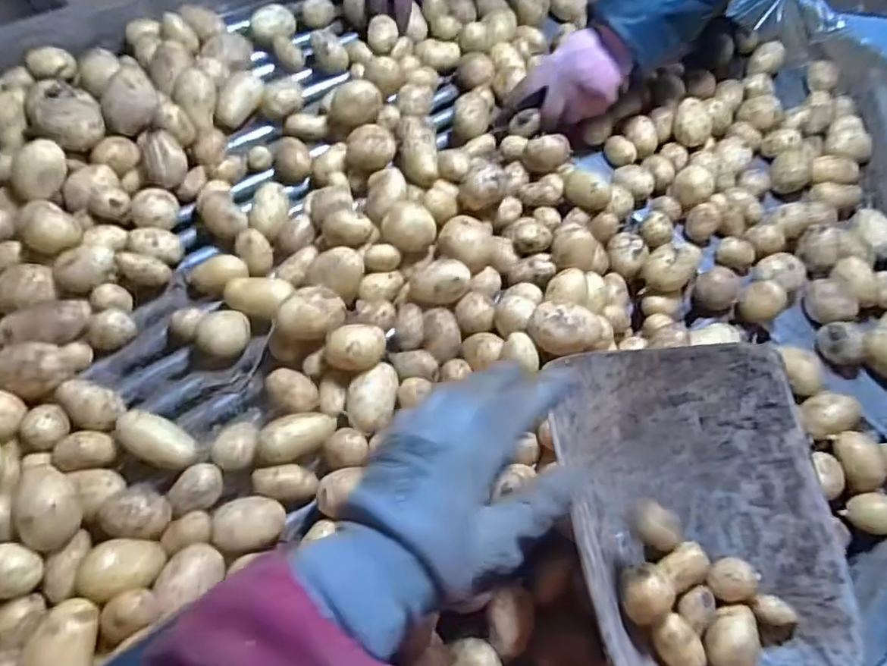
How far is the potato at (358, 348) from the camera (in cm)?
49.9
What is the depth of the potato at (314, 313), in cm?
50.5
